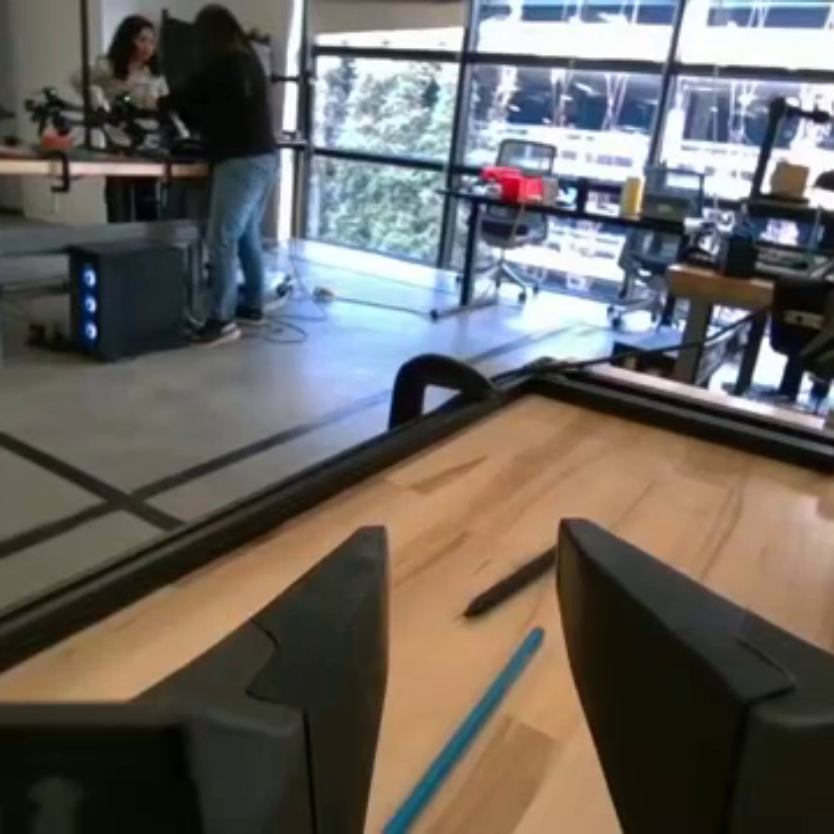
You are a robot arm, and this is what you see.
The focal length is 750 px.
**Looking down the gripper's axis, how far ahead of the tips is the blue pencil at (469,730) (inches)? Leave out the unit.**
7

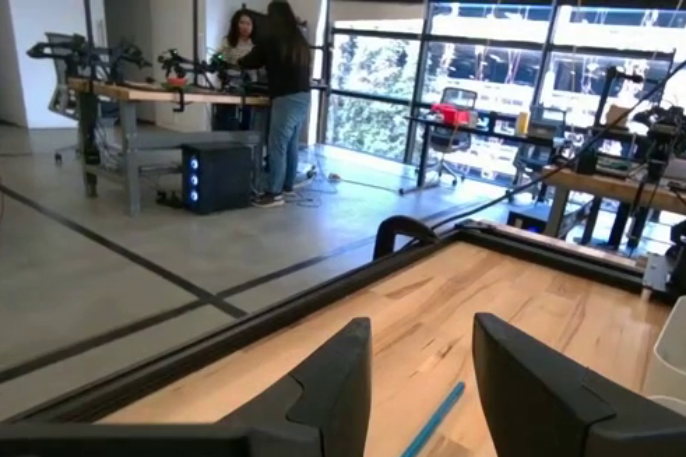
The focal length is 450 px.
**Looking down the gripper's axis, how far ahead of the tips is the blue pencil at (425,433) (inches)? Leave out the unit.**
7

